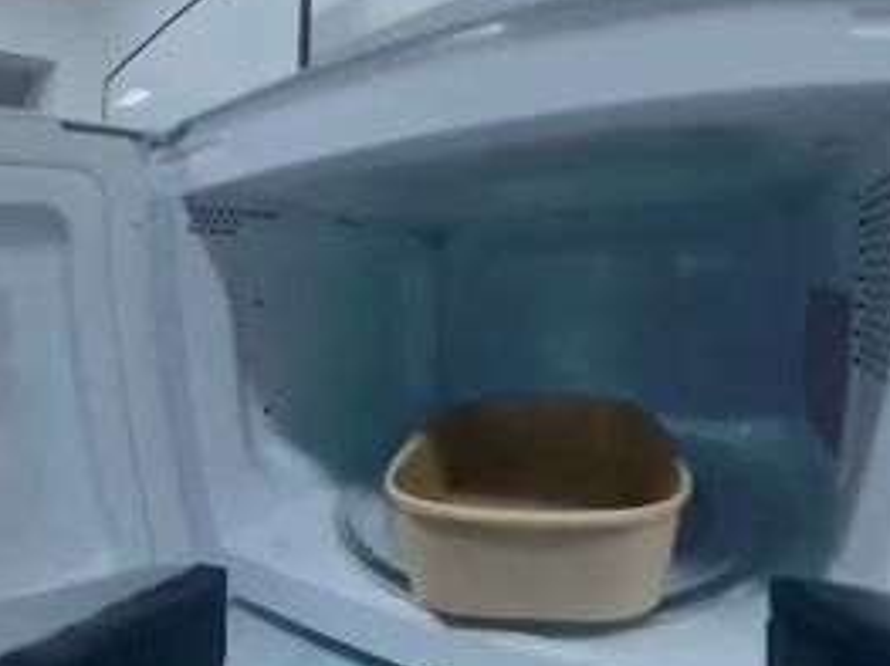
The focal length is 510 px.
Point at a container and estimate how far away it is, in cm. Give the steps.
Location: (529, 549)
Opposite edges: (394, 510), (681, 510)
Apparent span = 681 - 394 = 287 px
Actual span ≈ 9.6 cm
Distance from the camera = focal length * actual span / apparent span = 510 * 9.6 / 287 = 17.1 cm
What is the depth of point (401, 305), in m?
0.41
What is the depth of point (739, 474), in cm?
29.4
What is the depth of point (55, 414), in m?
0.18
